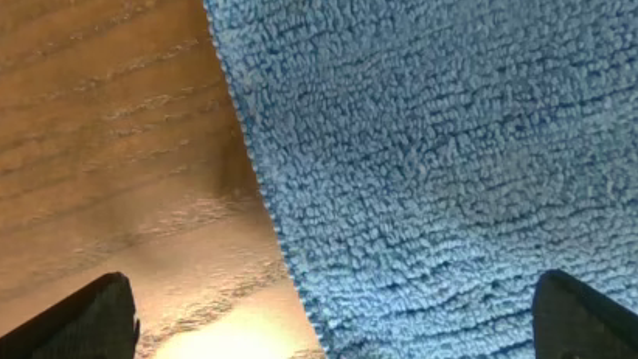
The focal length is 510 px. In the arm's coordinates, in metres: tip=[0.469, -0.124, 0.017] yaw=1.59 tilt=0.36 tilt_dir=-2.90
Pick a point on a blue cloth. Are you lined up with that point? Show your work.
Blue cloth: pixel (519, 24)
Going straight down, the gripper lands at: (333, 268)
Gap right in the image ≈ 0.040 m
Gap up in the image ≈ 0.056 m
Image right, in the arm's axes = (cos(yaw), sin(yaw)) = (cos(1.59), sin(1.59)) = (-0.019, 1.000)
Image up, in the arm's axes = (-sin(yaw), cos(yaw)) = (-1.000, -0.019)
Move = gap right × image right + gap up × image up = 0.040 × (-0.019, 1.000) + 0.056 × (-1.000, -0.019) = (-0.057, 0.039) m
Goal = tip + move = (0.469, -0.124) + (-0.057, 0.039) = (0.412, -0.085) m
Distance to move = √((-0.057)² + 0.039²) = 0.069 m
Lined up (within 0.02 m)? 0.069 ≥ 0.02, so no
